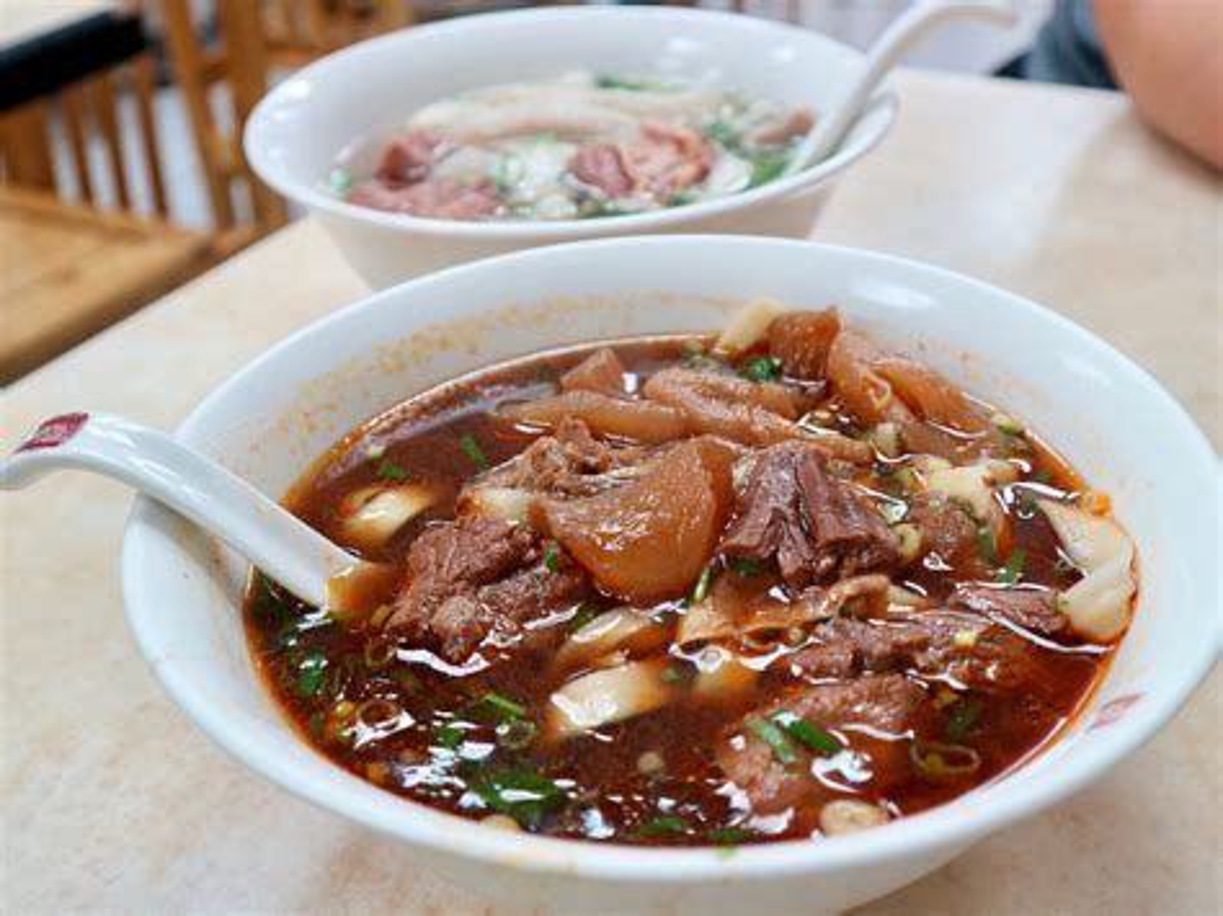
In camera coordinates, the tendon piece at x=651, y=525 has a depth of 413 mm.
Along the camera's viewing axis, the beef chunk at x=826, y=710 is 381 mm out.
